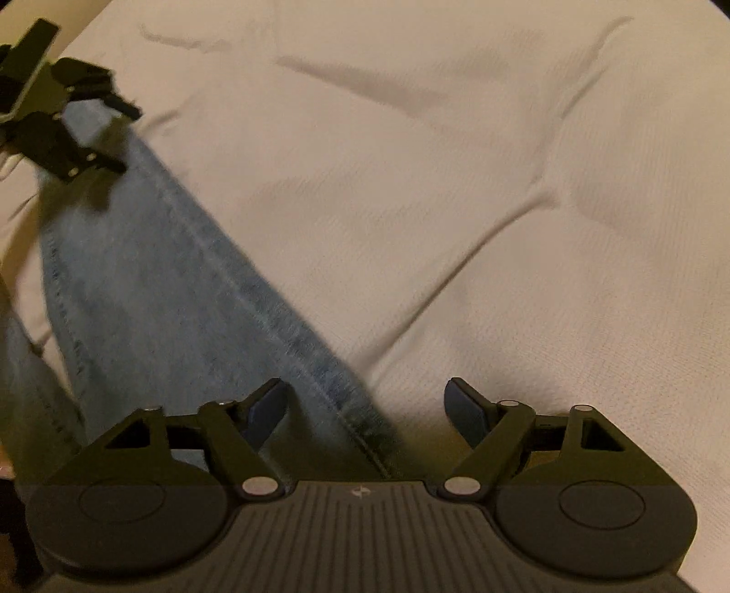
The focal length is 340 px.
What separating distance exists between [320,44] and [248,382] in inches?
8.29

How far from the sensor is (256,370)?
0.153 m

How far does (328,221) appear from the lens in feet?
0.505

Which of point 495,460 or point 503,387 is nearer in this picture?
point 495,460

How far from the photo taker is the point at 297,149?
0.543ft

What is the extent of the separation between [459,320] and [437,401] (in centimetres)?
3.2

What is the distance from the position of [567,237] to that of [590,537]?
0.115 metres

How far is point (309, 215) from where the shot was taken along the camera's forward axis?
0.518ft

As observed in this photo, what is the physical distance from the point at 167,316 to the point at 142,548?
6.66 inches

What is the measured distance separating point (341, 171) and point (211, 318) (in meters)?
0.100

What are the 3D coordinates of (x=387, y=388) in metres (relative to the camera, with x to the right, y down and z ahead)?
(0.007, 0.030, 0.133)

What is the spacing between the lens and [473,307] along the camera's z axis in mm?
128

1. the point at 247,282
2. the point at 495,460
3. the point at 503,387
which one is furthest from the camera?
the point at 247,282

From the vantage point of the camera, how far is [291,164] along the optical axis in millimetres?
164

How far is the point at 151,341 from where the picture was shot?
7.01 inches

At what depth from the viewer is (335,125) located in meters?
0.160

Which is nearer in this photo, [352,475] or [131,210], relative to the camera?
[352,475]

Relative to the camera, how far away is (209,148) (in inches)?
7.47

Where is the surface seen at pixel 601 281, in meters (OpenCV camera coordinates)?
(0.091, -0.013, 0.111)

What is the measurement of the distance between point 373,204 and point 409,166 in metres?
0.024

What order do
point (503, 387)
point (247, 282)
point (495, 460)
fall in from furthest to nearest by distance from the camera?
1. point (247, 282)
2. point (503, 387)
3. point (495, 460)

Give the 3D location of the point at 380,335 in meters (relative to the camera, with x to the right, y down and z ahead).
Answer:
(0.004, 0.009, 0.135)
